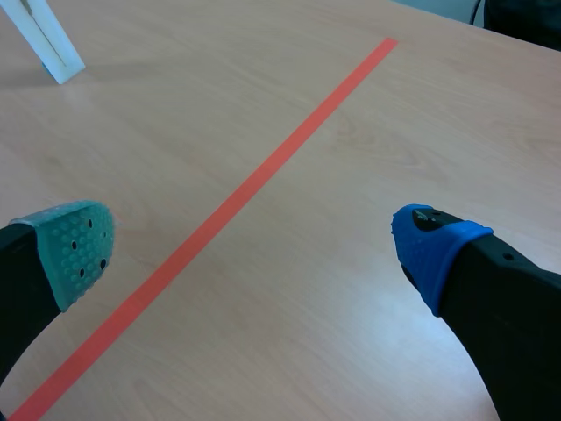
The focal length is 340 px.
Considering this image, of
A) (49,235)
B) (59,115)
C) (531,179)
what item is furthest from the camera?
(59,115)

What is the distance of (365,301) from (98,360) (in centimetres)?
23.3

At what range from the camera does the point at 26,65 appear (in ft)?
1.657

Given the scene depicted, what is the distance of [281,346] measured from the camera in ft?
0.937

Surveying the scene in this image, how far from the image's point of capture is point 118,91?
465 mm

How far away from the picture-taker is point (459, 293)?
0.085m

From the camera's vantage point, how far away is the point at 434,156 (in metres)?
0.385

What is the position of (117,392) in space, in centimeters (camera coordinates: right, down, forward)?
(-13.4, 14.7, 27.0)

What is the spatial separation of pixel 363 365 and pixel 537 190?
0.863 feet

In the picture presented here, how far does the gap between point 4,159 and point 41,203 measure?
97 mm

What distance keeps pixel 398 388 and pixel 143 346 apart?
0.694ft

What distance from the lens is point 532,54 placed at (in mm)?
474

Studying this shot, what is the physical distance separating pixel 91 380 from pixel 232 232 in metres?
0.170

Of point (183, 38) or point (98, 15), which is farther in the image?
point (98, 15)

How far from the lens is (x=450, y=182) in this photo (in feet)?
1.202

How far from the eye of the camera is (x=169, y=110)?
1.442 feet

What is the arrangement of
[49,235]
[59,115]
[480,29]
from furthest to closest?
[480,29], [59,115], [49,235]

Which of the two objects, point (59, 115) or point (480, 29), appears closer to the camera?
point (59, 115)

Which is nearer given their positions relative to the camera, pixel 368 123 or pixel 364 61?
pixel 368 123

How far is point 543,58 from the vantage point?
18.47 inches

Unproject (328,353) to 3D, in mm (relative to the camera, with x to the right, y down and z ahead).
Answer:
(35, 120, 282)

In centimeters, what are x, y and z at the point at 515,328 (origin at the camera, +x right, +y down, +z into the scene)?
(4.6, 2.4, 6.8)

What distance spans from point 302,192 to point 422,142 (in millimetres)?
157
